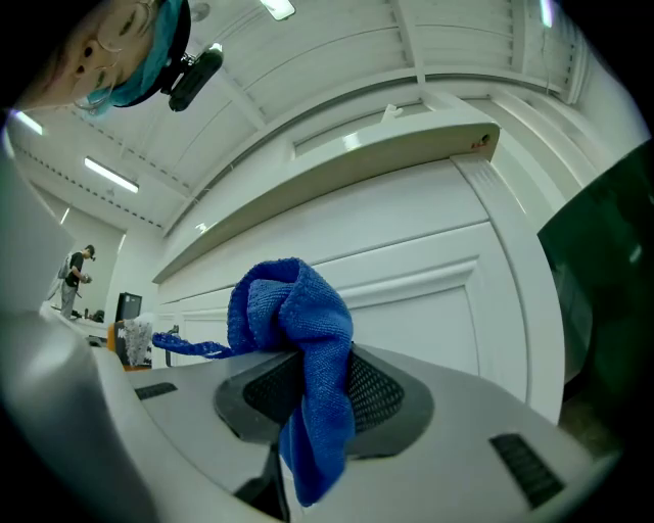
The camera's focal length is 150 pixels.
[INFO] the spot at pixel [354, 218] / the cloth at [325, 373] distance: 144 mm
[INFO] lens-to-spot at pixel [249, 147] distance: 1601 mm
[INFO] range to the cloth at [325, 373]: 83 mm
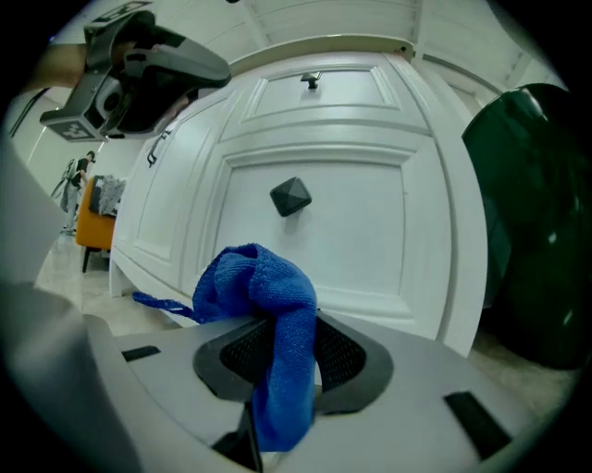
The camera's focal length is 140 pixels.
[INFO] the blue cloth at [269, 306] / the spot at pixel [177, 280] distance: 170 mm
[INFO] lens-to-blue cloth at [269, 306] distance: 80 mm
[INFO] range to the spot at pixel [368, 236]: 110 mm
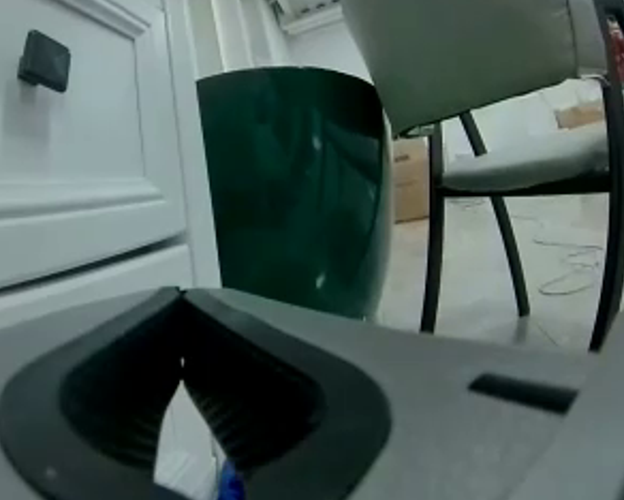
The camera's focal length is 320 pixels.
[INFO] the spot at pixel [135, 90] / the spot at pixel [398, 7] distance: 442 mm
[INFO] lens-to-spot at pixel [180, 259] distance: 259 mm
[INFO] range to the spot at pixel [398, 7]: 432 mm
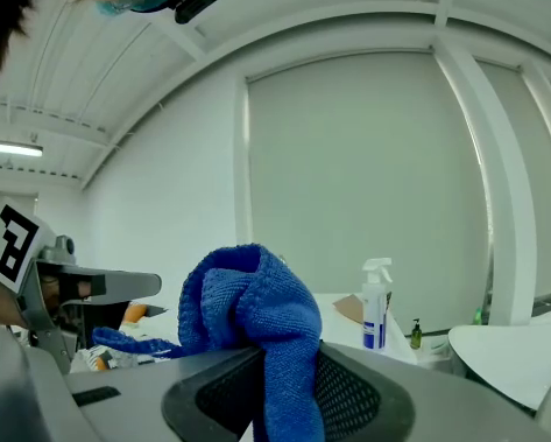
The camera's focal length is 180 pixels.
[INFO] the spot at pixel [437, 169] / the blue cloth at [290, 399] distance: 1252 mm
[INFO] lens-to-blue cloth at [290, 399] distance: 64 mm
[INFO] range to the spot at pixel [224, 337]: 77 mm
